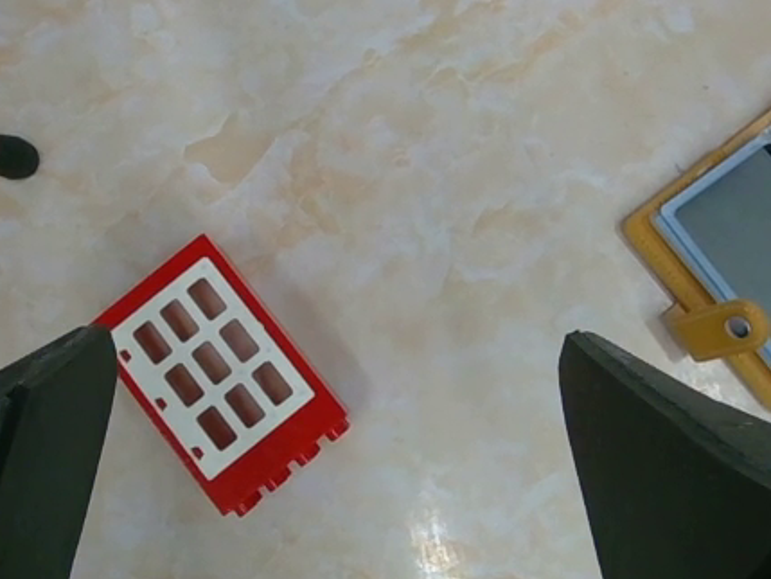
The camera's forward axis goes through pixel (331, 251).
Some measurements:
Find the displacement vector from the gripper fingertips to the grey credit card, in centimeters, with components along the camera axes, x right, y up, z backward. -> (18.7, 2.5, -17.8)
